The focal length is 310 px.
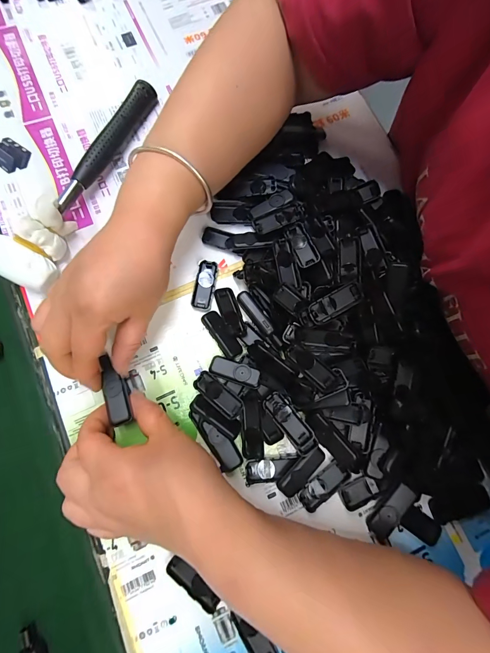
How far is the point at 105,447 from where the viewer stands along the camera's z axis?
203 millimetres

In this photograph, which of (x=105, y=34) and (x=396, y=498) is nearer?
(x=396, y=498)

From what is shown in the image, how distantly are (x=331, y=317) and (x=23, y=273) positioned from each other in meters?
0.26

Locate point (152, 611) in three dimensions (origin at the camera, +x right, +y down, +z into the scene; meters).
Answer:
(-0.070, 0.213, 0.238)

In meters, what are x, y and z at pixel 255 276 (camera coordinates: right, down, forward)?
(0.008, -0.045, 0.266)

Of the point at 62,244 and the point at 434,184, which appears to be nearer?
the point at 434,184

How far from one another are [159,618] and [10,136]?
0.45 meters

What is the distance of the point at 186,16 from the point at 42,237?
31.5 cm

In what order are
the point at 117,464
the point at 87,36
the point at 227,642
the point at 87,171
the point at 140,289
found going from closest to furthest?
the point at 117,464 < the point at 140,289 < the point at 227,642 < the point at 87,171 < the point at 87,36

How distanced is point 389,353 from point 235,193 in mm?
203

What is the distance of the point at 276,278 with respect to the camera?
266mm

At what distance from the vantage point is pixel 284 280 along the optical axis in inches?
10.50

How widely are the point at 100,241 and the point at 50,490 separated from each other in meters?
0.49

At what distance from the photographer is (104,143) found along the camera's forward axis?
27.9cm

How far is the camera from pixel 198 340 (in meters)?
0.28

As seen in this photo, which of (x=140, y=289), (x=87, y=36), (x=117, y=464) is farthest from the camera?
(x=87, y=36)

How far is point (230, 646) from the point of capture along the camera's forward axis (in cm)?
23.8

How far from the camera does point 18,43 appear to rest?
31.1 cm

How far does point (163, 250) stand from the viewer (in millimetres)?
224

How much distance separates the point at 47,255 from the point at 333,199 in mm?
262

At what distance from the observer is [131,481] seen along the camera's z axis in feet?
0.62

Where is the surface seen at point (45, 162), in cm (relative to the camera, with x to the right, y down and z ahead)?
(-20.2, -16.7, 29.1)

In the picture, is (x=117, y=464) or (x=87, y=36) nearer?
(x=117, y=464)
